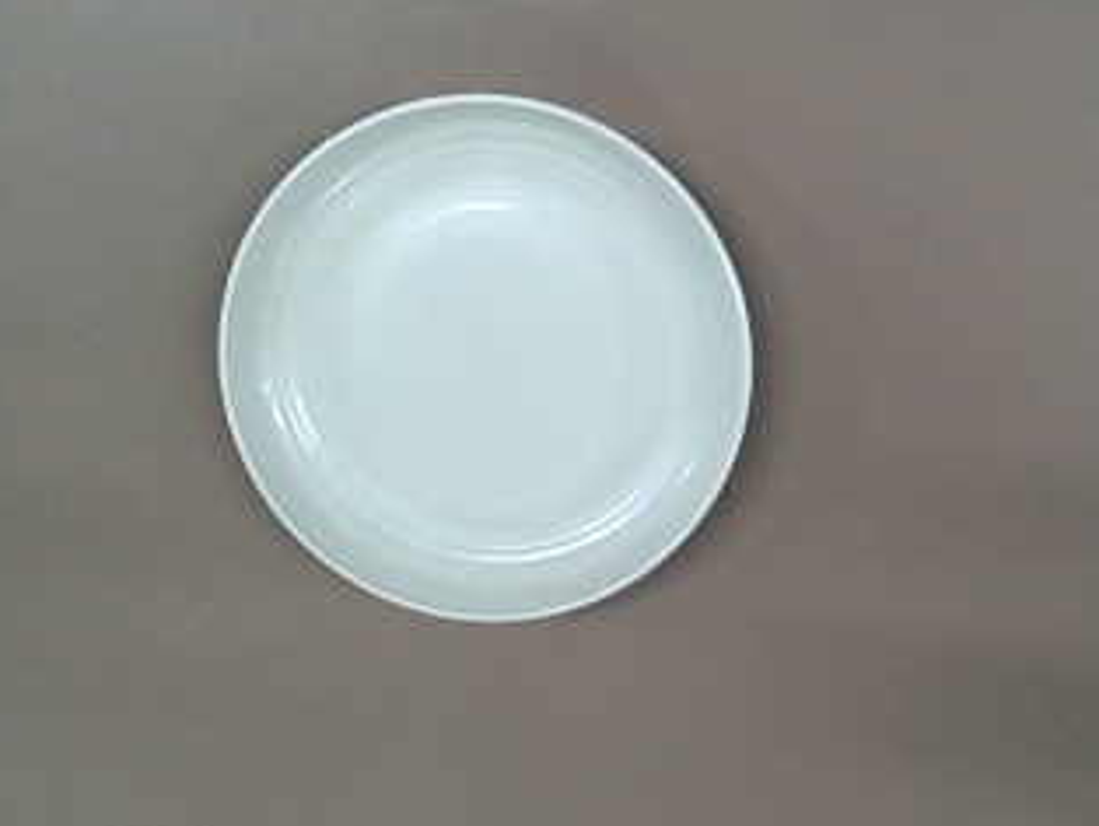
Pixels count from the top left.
(1) What would you say the width of the plate at (484, 344) is? Give it in centimeters. Digits only.
Solution: 19.9
